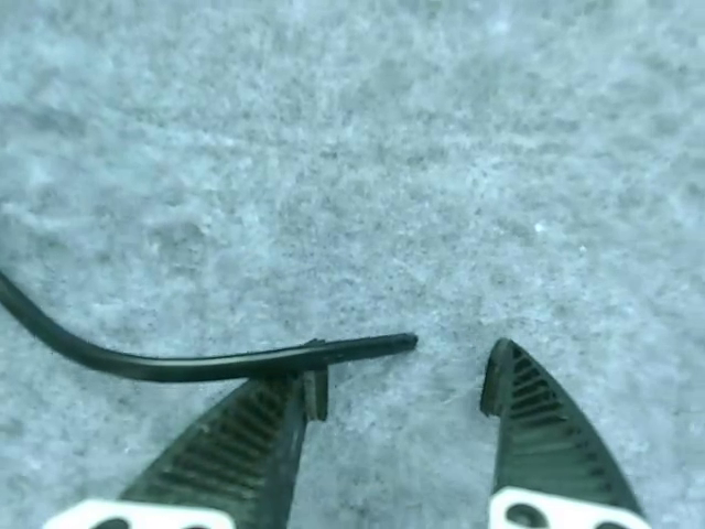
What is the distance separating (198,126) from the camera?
134 mm

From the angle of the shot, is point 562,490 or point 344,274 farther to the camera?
point 344,274

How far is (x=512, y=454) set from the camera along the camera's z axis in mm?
89

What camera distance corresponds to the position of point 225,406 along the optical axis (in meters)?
0.103

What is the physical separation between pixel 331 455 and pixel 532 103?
0.108 meters

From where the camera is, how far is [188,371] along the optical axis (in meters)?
0.113

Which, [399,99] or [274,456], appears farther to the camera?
[399,99]

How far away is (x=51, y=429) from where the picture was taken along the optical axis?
0.131 meters

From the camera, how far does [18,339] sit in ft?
0.444

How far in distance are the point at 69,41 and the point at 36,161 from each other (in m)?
0.034

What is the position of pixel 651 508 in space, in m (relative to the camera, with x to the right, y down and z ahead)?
(0.075, 0.065, 0.131)

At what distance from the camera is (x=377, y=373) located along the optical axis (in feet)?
0.441

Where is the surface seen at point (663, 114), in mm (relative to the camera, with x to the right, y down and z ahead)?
(75, -38, 126)

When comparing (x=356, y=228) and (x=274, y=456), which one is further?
(x=356, y=228)

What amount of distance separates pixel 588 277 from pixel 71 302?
0.141 metres

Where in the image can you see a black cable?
(166, 365)

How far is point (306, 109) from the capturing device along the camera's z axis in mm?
133

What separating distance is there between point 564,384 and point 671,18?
9.7 centimetres
